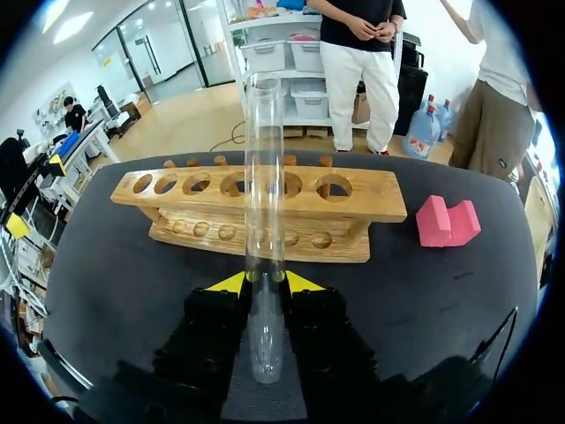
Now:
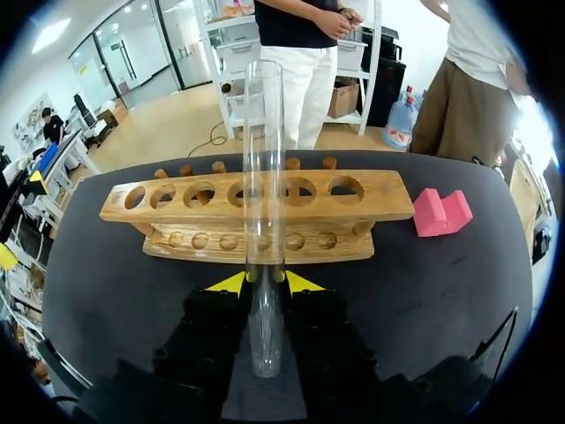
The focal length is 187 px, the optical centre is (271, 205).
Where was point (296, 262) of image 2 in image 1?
[290, 259]
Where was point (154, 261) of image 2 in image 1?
[160, 246]
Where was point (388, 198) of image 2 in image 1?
[380, 198]
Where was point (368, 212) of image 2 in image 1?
[356, 211]
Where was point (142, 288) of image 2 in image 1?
[144, 269]
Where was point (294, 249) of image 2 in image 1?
[287, 245]
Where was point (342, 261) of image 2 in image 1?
[336, 262]
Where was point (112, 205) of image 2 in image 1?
[122, 189]
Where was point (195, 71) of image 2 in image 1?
[220, 70]
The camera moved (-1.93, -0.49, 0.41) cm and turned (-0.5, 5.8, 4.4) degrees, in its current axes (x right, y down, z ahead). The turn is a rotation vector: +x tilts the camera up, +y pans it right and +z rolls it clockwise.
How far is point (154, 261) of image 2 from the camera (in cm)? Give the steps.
Same point in image 1: (160, 246)
Lens distortion: too large to triangulate
Depth by eye ≈ 17.5 cm
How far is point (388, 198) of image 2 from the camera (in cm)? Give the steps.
Same point in image 1: (380, 198)
Lens distortion: too large to triangulate
Depth by eye ≈ 9.6 cm
